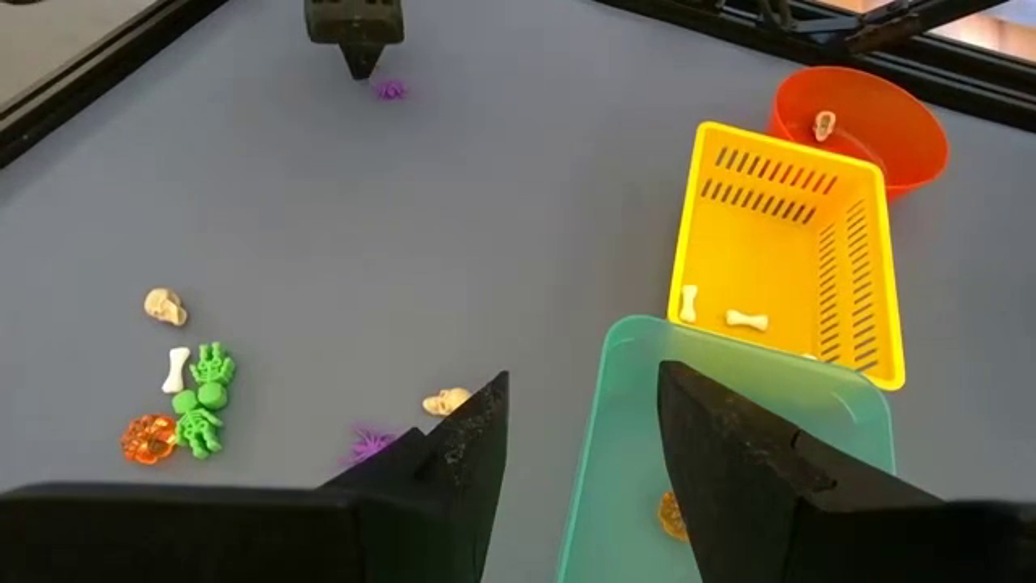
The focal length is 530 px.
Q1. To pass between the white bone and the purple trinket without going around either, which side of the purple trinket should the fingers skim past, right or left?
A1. left

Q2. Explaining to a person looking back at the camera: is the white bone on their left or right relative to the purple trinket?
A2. right

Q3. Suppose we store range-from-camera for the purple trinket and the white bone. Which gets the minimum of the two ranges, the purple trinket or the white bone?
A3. the white bone

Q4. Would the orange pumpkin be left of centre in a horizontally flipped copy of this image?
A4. no

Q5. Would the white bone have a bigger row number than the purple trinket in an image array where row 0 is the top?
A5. yes

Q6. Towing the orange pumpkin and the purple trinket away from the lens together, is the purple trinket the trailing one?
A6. no

